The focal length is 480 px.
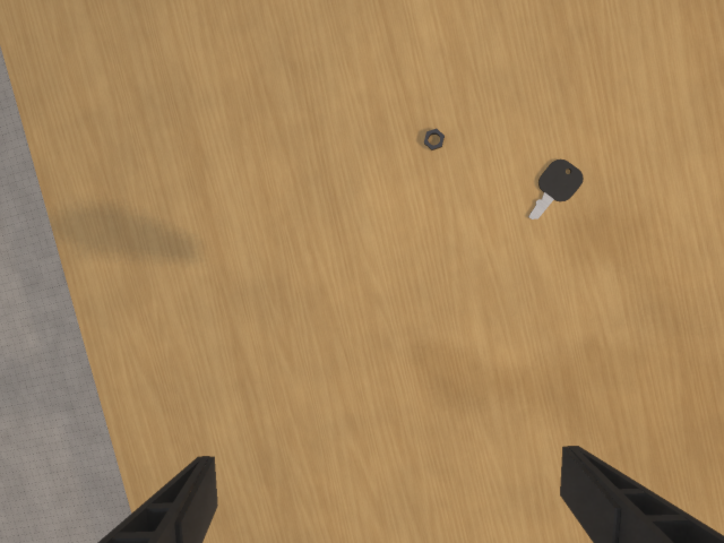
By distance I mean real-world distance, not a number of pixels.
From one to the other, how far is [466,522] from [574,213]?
24.4cm

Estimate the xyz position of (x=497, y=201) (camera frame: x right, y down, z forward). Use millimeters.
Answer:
(95, -49, 338)

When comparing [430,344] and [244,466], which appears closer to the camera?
[430,344]

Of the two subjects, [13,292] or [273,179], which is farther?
[13,292]

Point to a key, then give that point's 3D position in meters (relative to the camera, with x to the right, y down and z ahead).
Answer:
(557,186), at (0.133, -0.058, 0.327)

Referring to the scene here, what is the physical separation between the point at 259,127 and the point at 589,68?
0.234m

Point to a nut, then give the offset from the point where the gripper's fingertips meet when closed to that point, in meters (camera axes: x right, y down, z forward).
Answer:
[433,132], offset (0.042, -0.152, 0.205)

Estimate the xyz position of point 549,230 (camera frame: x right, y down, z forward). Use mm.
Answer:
(131, -29, 335)

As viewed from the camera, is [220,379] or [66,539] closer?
[220,379]

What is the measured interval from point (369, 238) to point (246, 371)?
5.76 inches

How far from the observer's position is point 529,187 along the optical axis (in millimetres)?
334

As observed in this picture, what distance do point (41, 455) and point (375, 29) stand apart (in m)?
1.343

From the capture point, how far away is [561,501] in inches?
13.92

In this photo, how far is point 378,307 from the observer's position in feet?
1.182

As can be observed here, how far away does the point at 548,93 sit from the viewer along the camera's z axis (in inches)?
12.81

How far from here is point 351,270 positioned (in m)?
0.361

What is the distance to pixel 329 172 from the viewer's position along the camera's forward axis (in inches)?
14.00

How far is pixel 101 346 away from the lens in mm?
403

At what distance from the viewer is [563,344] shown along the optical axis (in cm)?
34.1
